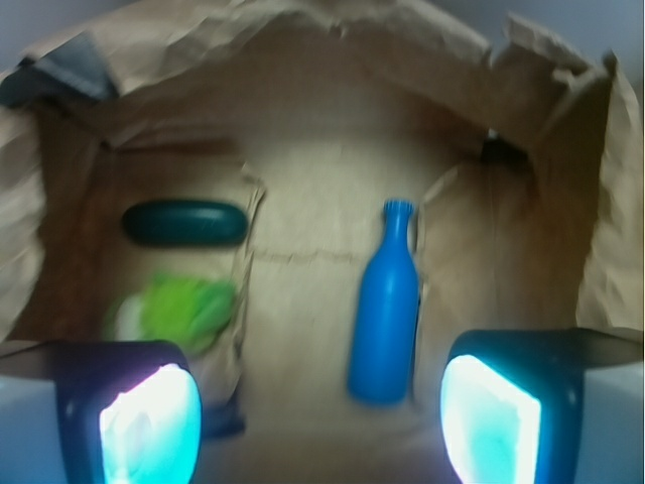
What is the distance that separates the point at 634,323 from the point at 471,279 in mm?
102

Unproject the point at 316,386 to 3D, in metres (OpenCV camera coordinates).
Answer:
(0.006, 0.081, 0.192)

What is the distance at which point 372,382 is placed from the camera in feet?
0.557

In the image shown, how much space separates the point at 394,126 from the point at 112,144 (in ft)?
0.550

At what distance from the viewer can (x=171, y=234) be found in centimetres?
18.5

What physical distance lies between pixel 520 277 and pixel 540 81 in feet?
0.400

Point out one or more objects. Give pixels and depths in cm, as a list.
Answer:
- crumpled brown paper bag walls (615,242): 10.1 cm
- blue bottle (386,313): 17.6 cm

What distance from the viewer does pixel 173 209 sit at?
7.17 inches

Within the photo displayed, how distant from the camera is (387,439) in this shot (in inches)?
7.38

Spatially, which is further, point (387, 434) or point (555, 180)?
point (387, 434)

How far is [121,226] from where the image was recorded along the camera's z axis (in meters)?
0.188

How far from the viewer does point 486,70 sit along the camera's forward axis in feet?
0.406

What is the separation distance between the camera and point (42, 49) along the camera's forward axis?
0.321ft

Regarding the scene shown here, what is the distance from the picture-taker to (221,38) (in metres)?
0.116

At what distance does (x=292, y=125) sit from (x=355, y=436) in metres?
0.188

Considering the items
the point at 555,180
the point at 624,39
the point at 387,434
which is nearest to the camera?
the point at 555,180

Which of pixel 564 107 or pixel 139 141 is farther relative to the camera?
pixel 139 141

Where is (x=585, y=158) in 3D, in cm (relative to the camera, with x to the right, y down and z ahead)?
(10.4, -3.3, 11.5)
